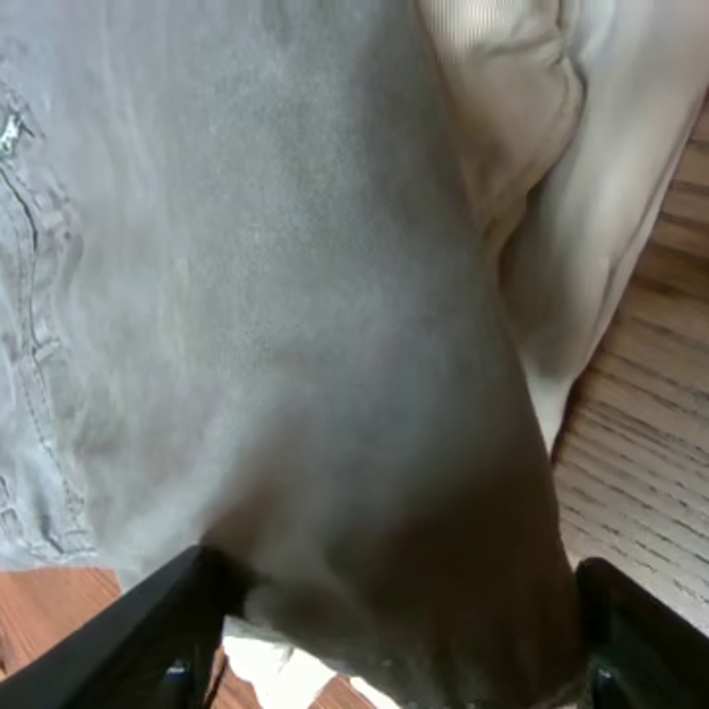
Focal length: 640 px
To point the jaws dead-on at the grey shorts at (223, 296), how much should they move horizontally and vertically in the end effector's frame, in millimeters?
Left 29 millimeters, up 34 millimeters.
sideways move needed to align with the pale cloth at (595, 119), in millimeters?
Right 36 millimeters.
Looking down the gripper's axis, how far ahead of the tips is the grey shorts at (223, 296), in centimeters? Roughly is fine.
About 3 centimeters.
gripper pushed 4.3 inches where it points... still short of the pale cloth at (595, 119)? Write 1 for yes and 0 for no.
0
